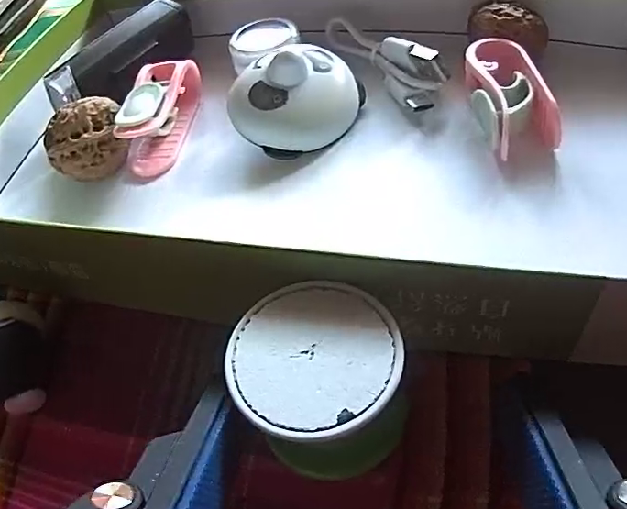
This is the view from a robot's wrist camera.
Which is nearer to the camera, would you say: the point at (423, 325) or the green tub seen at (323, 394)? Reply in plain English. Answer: Looking at the point at (423, 325) and the green tub seen at (323, 394), the camera sits closer to the green tub seen at (323, 394).
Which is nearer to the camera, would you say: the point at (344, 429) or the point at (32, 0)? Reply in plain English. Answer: Looking at the point at (344, 429) and the point at (32, 0), the camera sits closer to the point at (344, 429).
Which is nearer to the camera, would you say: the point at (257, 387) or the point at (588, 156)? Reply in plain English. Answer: Looking at the point at (257, 387) and the point at (588, 156), the camera sits closer to the point at (257, 387).
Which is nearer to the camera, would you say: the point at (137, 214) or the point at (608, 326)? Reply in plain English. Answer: Looking at the point at (137, 214) and the point at (608, 326), the camera sits closer to the point at (608, 326).
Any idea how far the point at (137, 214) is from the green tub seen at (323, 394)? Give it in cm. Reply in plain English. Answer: The distance from the point at (137, 214) to the green tub seen at (323, 394) is 10.5 centimetres.
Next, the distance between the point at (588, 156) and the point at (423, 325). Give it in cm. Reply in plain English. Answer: Taking depth into account, the point at (588, 156) and the point at (423, 325) are 8.8 centimetres apart.
